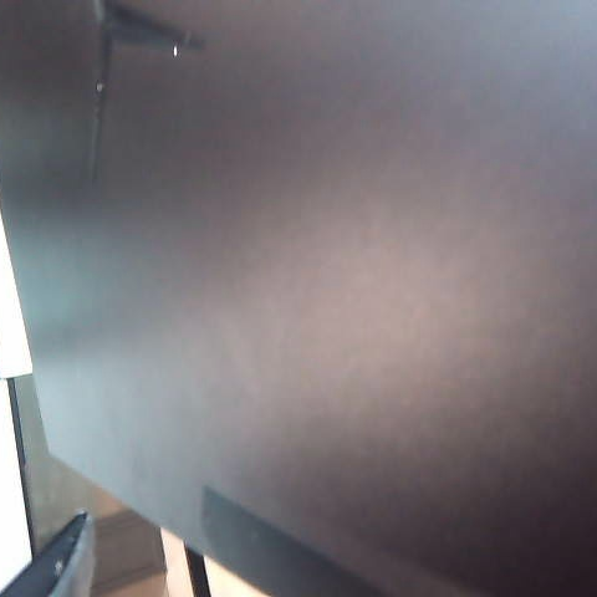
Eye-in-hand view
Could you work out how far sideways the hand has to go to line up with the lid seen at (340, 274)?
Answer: Best guess: 1.9 cm right.
